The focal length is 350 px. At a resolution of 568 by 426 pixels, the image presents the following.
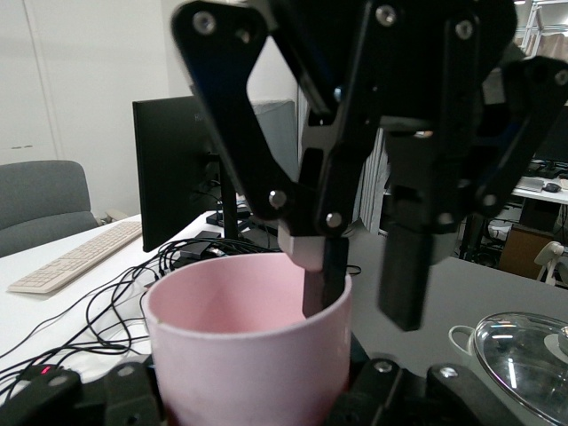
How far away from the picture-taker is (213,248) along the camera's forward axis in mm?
947

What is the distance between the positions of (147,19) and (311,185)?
8.773 feet

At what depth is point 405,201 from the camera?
147 millimetres

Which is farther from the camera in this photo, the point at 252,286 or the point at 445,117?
the point at 252,286

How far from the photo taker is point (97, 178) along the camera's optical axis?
225.4 centimetres

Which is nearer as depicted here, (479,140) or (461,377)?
(461,377)

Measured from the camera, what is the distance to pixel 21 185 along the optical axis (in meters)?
1.481

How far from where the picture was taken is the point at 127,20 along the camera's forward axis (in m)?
2.168

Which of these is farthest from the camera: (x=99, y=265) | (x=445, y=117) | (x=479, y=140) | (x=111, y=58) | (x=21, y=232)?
(x=111, y=58)

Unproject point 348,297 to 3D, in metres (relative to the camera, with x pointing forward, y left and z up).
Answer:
(0.109, -0.020, -0.026)

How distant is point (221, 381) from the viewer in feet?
0.297

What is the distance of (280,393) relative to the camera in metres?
0.093

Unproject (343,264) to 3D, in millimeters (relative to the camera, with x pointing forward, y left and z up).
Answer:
(125, -20, -17)

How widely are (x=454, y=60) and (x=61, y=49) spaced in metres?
2.413

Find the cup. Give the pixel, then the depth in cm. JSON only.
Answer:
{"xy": [248, 347], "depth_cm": 8.8}

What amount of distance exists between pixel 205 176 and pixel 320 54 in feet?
2.912

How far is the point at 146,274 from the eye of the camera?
0.926 m

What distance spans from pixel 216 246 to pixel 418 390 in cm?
89.5
